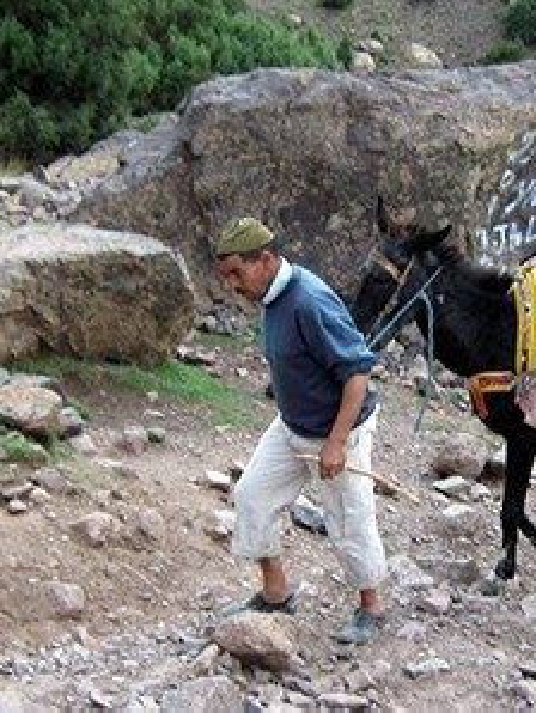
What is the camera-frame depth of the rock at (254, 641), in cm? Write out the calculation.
Opposite edges: (212, 632), (297, 657)
Real size parallel to the image plane ≈ 30.0 cm
Size in pixels = √((297 − 212)² + (657 − 632)²) = 89 px
Focal length ≈ 1570 px
Distance = focal length × real size / size in pixels = 1570 × 30.0 / 89 = 529.2 cm
